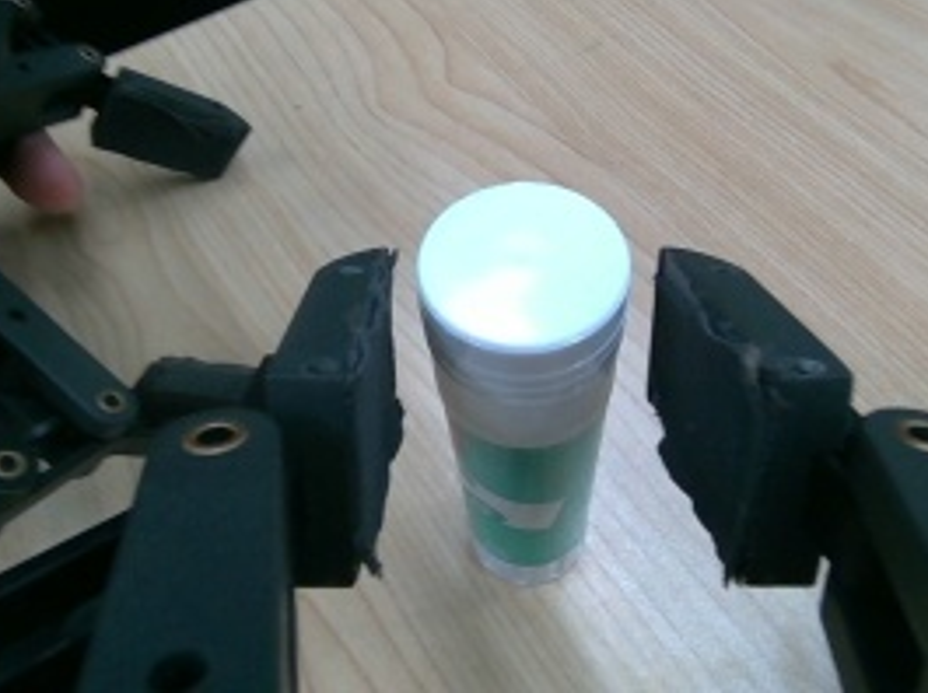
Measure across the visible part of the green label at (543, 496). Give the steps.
Actual span ≈ 2.0 cm
Edges: (466, 500), (588, 494)
Span in pixels = √((588 − 466)² + (500 − 494)²) = 122 px
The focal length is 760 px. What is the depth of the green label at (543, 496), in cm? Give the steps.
Distance from the camera = focal length × actual span / span in pixels = 760 × 2.0 / 122 = 12.5 cm
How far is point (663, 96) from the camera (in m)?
0.248
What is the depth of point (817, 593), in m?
0.154
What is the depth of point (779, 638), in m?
0.150
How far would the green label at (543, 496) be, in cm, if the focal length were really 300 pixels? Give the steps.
Distance from the camera = focal length × actual span / span in pixels = 300 × 2.0 / 122 = 4.9 cm
